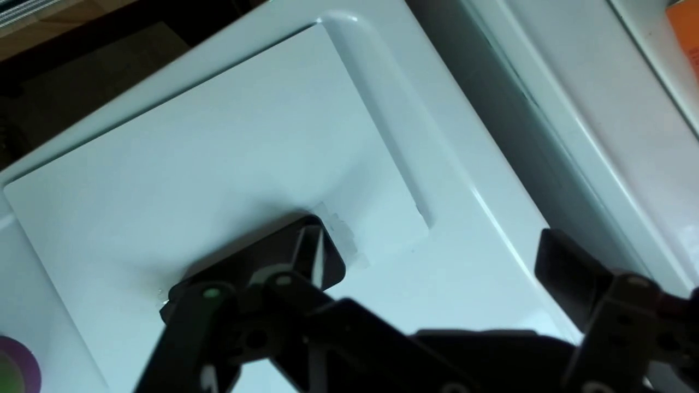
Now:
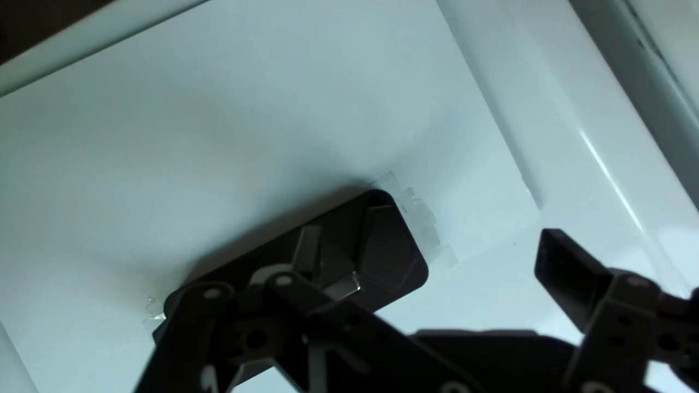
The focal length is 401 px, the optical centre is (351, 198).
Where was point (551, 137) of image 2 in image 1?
[439, 175]
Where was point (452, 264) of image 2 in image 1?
[365, 267]
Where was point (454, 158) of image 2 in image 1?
[366, 192]
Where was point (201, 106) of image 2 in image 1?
[190, 159]
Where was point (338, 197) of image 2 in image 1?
[284, 220]
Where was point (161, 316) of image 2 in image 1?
[167, 301]
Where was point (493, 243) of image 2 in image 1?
[395, 252]
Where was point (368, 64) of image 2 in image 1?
[305, 126]
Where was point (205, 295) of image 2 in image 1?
on the gripper
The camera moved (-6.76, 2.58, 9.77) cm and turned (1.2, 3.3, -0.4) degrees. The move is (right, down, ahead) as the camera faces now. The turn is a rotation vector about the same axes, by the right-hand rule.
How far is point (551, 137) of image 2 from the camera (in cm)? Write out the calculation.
Match in image 1: (439, 175)
Lens distortion: small
With the camera's turn undone = (439, 175) rotated by (-1.2, -3.3, 0.4) degrees = (415, 184)
Parallax in x = 415 - 551 = -136 px
Pixels from centre = 415 - 351 = 64 px
Depth = (focal length × move right - pixels from centre × move ahead) / parallax = (401 × (-6.76) - 64 × 9.77) / (-136) = (-2710.76 - 625.28) / (-136) = -3336.04 / (-136) = 24.5 cm
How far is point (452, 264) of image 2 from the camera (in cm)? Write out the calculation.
Match in image 1: (365, 267)
Lens distortion: small
With the camera's turn undone = (365, 267) rotated by (-1.2, -3.3, 0.4) degrees = (341, 276)
Parallax in x = 341 - 452 = -111 px
Pixels from centre = 341 - 351 = -10 px
Depth = (focal length × move right - pixels from centre × move ahead) / parallax = (401 × (-6.76) - (-10) × 9.77) / (-111) = (-2710.76 - (-97.7)) / (-111) = -2613.06 / (-111) = 23.5 cm
